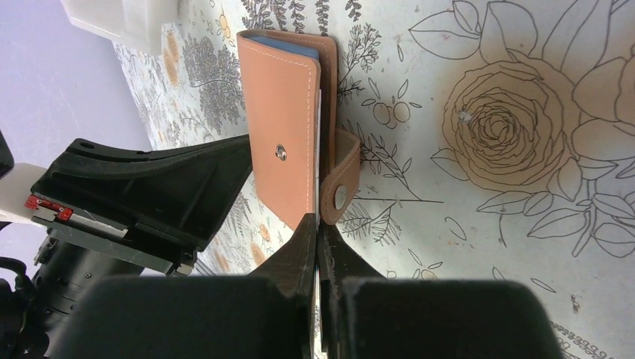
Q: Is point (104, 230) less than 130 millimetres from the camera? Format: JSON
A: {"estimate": false}
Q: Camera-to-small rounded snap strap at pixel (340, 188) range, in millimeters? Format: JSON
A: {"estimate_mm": 144}
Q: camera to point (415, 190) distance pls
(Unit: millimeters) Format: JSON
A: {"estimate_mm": 135}
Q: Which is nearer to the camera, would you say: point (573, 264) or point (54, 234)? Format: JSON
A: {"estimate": "point (573, 264)"}
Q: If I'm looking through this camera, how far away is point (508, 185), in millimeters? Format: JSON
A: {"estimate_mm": 103}
